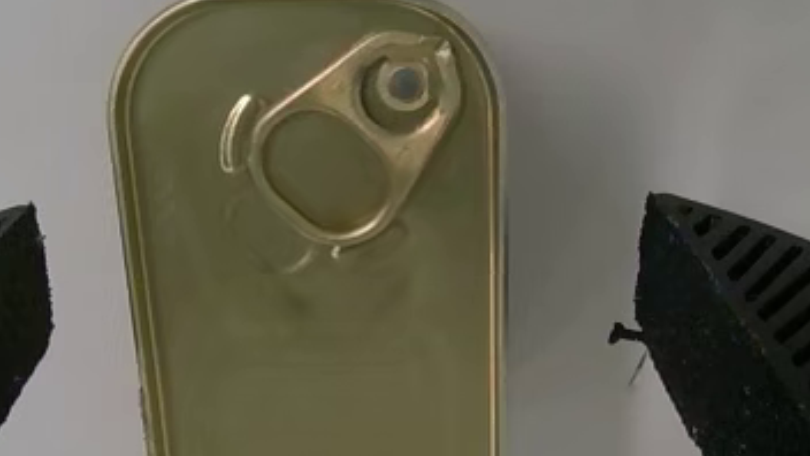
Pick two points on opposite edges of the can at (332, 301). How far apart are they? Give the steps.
Physical span ~ 5.8 cm
Endpoints: (132, 301), (502, 301)
Span in pixels = 502 - 132 = 370 px
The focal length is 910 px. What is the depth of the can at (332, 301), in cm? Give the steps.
Depth = focal length * physical span / span in pixels = 910 * 5.8 / 370 = 14.3 cm
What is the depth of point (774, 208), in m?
0.184
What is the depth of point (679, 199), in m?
0.118
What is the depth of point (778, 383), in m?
0.084
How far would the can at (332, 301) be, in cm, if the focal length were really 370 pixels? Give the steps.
Depth = focal length * physical span / span in pixels = 370 * 5.8 / 370 = 5.8 cm
